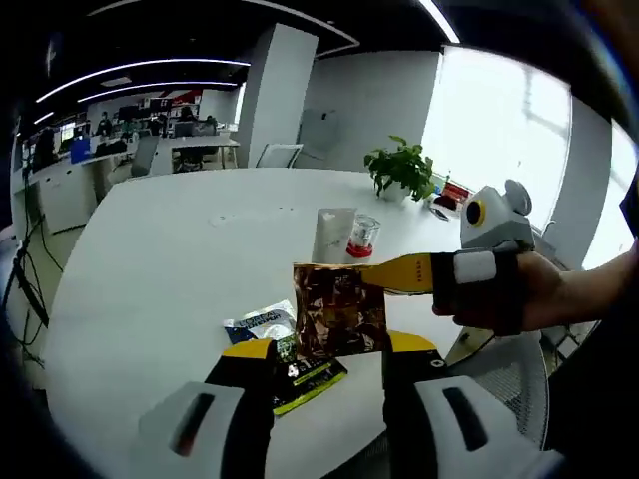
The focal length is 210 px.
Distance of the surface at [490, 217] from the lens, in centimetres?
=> 15.1
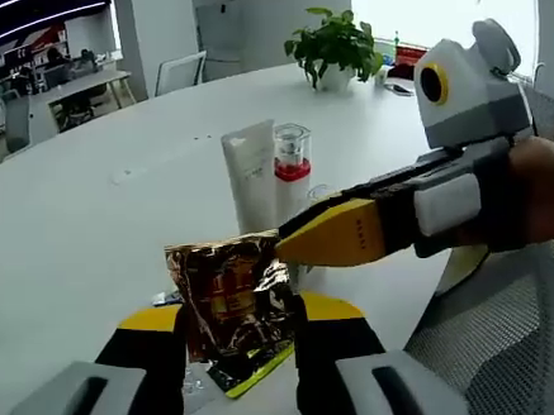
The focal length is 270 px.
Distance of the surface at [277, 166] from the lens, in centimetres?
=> 28.6
